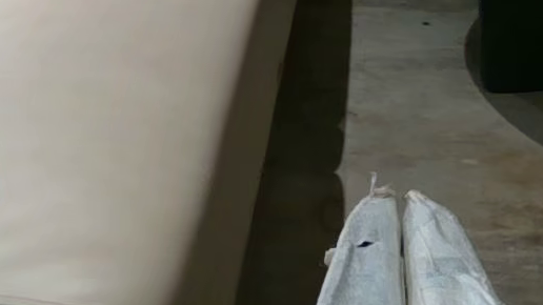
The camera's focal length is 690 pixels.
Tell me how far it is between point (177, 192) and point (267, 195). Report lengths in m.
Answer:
0.67 metres.
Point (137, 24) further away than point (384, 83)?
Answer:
No.
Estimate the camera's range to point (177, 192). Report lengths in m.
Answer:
0.54 metres.
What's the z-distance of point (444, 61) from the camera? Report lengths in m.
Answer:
1.59 metres.
